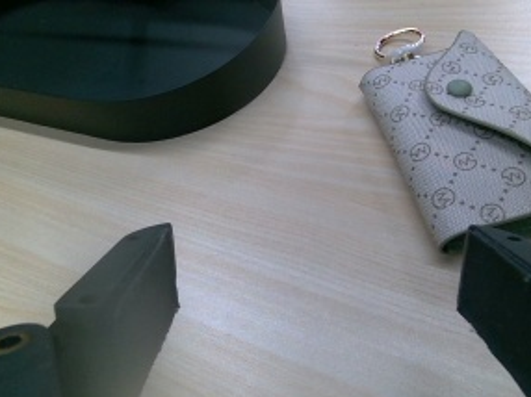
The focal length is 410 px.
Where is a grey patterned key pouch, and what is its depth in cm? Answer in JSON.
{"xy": [483, 140], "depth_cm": 16.1}
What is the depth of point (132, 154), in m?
0.221
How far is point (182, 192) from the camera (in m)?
0.200
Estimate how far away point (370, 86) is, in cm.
19.9
